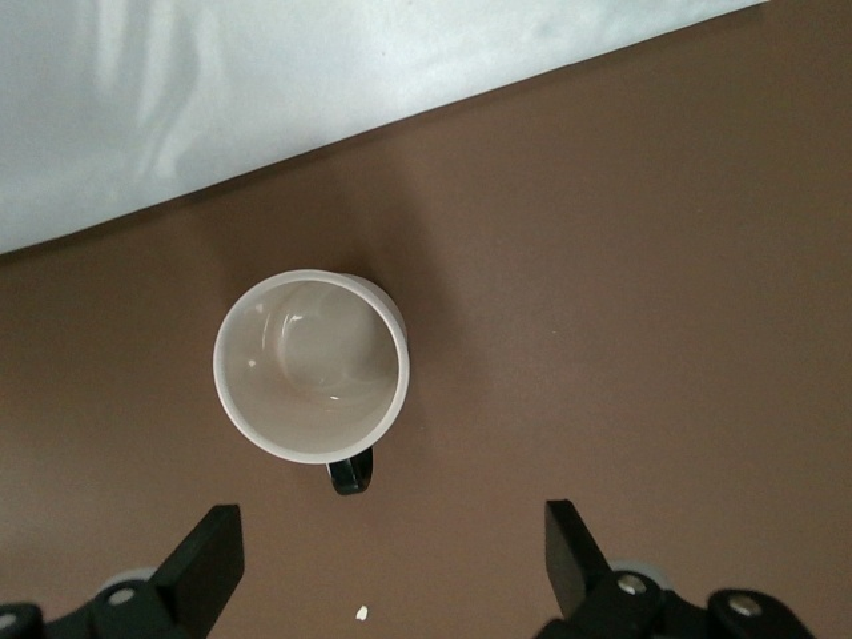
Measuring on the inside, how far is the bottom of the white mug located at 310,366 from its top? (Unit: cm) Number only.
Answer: 8
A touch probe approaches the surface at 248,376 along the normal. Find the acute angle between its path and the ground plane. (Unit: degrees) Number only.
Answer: 3
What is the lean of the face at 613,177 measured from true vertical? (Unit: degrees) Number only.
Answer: 90
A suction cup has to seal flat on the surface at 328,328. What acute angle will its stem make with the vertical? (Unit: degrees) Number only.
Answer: 1
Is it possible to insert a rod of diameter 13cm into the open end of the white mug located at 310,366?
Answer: No.
